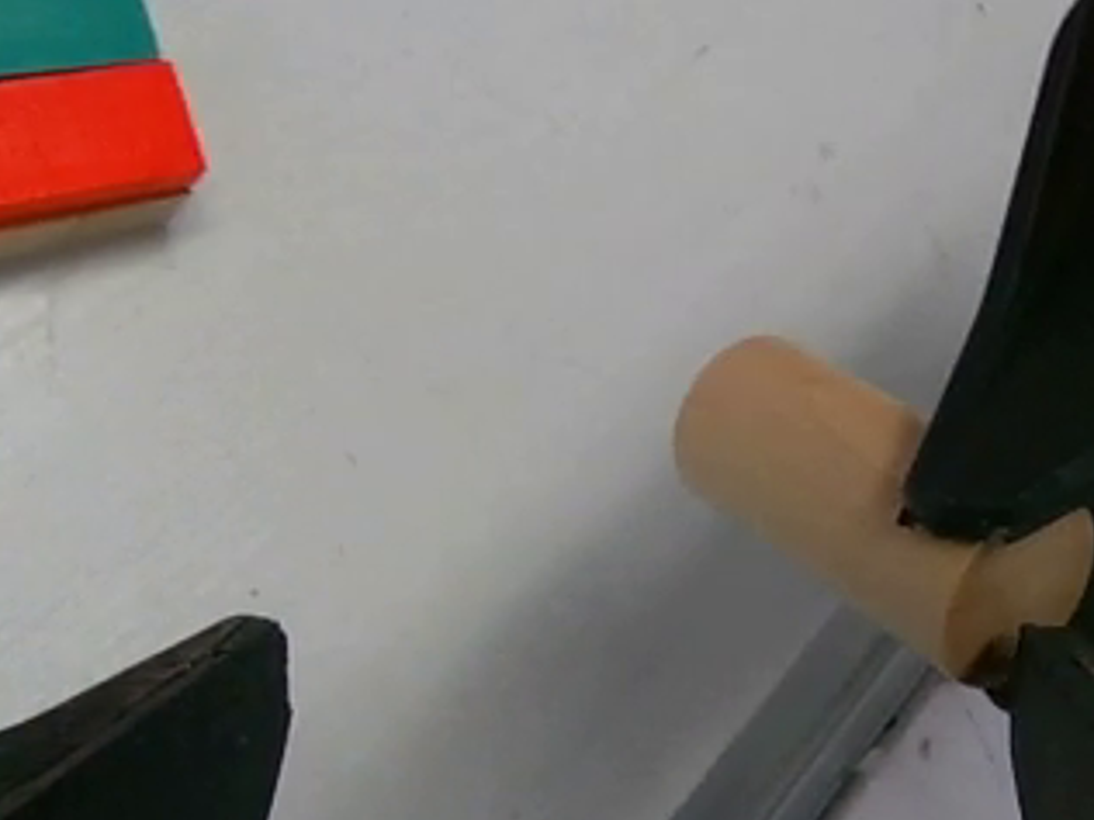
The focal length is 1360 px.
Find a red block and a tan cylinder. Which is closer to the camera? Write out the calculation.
Red block: pixel (60, 143), depth ~ 27.9 cm
Tan cylinder: pixel (791, 444), depth ~ 16.3 cm
Comparison: 16.3 < 27.9
Closer: tan cylinder
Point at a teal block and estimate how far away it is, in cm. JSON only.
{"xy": [60, 12], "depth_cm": 28.1}
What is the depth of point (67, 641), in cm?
30.2
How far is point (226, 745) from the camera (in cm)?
13.2
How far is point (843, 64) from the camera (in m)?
0.448
